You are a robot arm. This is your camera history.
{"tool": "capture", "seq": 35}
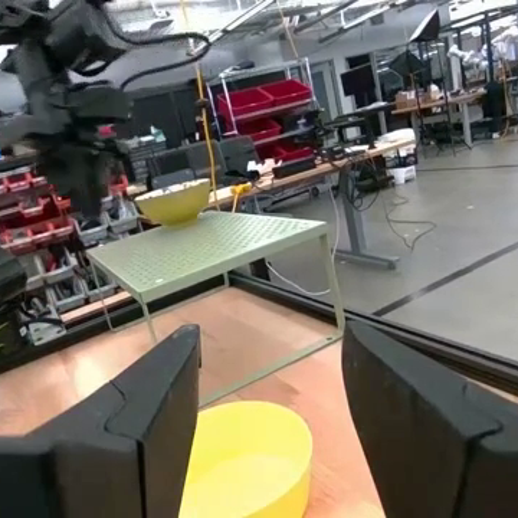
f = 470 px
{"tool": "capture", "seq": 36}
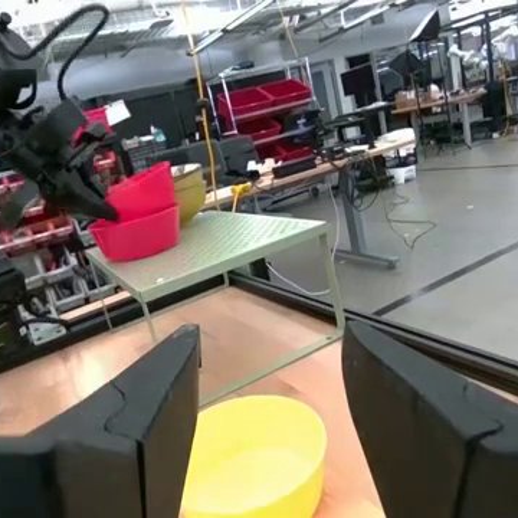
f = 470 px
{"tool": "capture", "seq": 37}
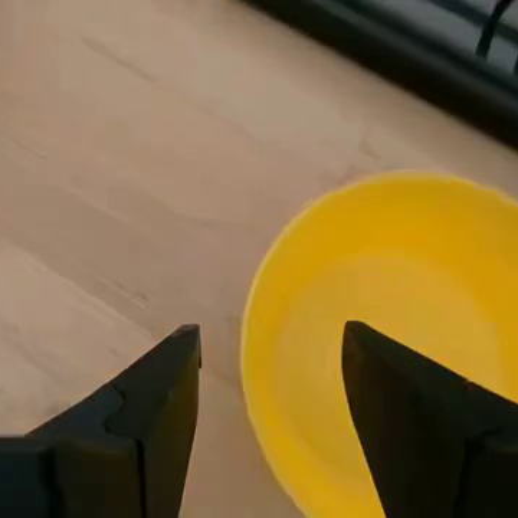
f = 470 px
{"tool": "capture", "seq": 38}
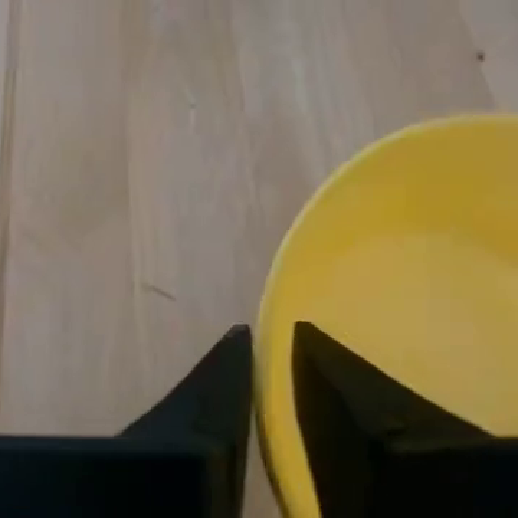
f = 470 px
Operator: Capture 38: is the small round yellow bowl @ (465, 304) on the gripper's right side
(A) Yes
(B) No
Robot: (A)
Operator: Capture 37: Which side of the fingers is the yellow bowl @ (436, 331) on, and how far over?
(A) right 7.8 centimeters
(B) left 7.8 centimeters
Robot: (A)
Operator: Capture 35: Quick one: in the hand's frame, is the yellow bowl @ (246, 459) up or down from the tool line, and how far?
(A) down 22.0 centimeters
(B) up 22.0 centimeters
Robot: (A)
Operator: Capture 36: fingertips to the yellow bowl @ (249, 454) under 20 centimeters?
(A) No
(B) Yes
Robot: (A)
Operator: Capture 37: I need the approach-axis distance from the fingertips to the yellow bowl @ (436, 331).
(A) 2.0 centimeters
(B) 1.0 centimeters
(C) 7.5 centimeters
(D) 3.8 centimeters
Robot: (C)
